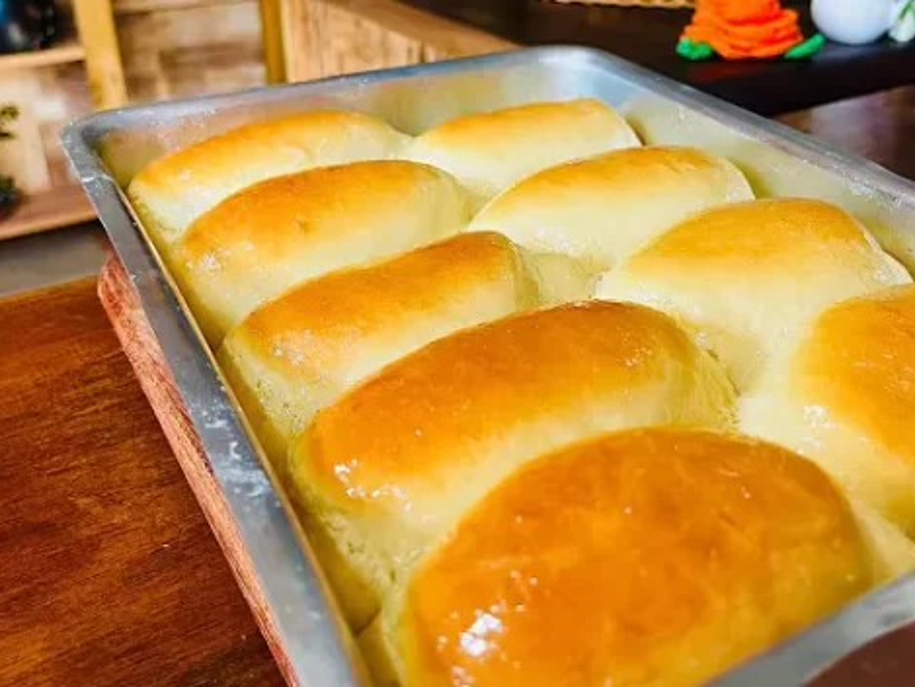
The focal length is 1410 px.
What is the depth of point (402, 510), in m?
0.369
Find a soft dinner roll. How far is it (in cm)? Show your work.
Location: (488, 422)
Edges: (301, 508), (687, 336)
Span in pixels = sqrt((687 - 301)^2 + (508 - 336)^2) = 423 px
Physical span ≈ 11.5 cm
Distance = focal length * physical span / span in pixels = 1410 * 11.5 / 423 = 38.3 cm
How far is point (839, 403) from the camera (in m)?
0.390
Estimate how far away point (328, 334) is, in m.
0.433
